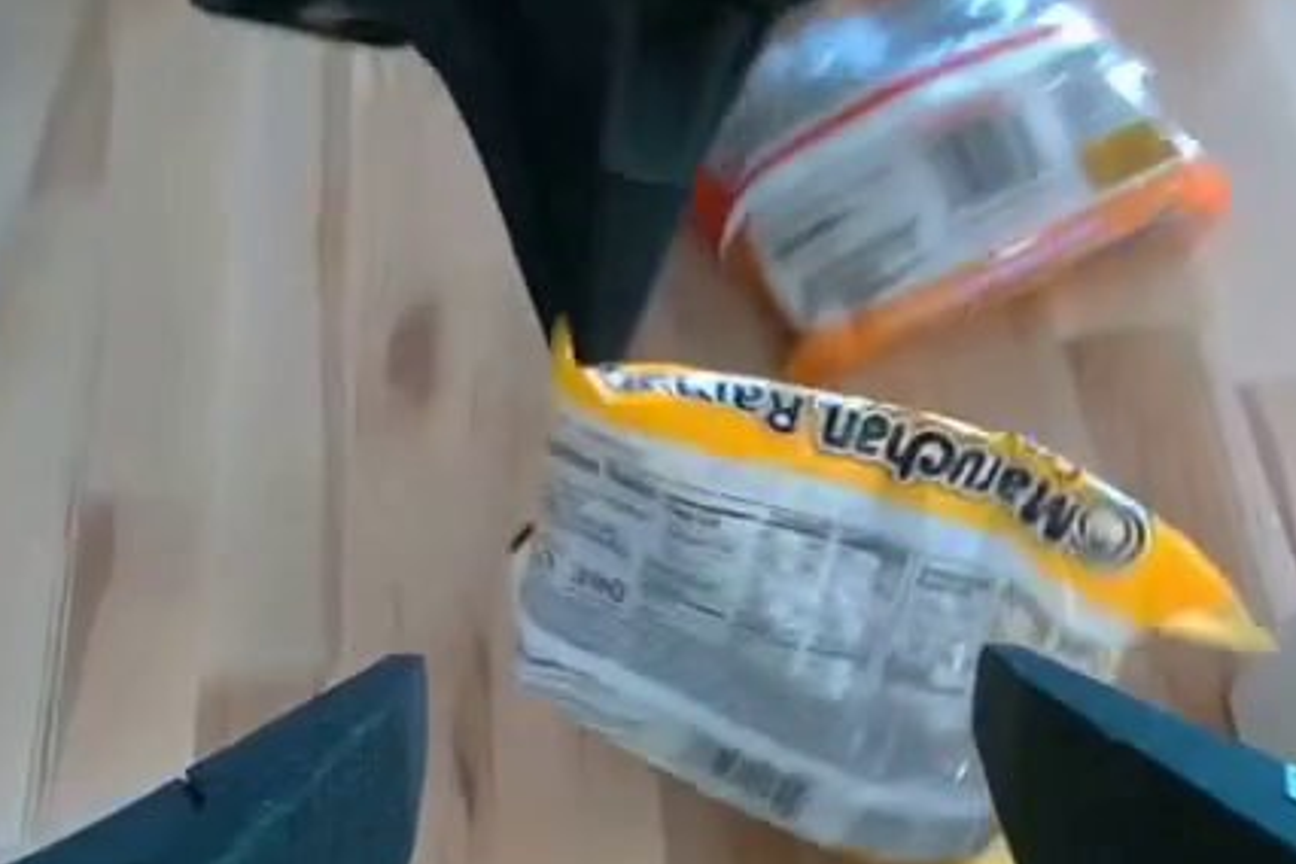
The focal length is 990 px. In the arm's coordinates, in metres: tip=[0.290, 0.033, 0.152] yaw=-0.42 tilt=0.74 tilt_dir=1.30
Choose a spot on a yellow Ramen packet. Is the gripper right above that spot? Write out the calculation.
Yellow Ramen packet: pixel (798, 536)
Where the gripper would land: (747, 812)
Gap right in the picture ≈ 0.014 m
Gap up in the picture ≈ 0.040 m
Picture right, in the arm's axes = (cos(yaw), sin(yaw)) = (cos(-0.42), sin(-0.42)) = (0.913, -0.408)
Picture up, in the arm's axes = (-sin(yaw), cos(yaw)) = (0.408, 0.913)
Move = gap right × picture right + gap up × picture up = 0.014 × (0.913, -0.408) + 0.040 × (0.408, 0.913) = (0.029, 0.031) m
New position = tip + move = (0.290, 0.033) + (0.029, 0.031) = (0.319, 0.064) m
Distance to move = √(0.029² + 0.031²) = 0.042 m
Lined up (within 0.02 m)? 0.042 ≥ 0.02, so no
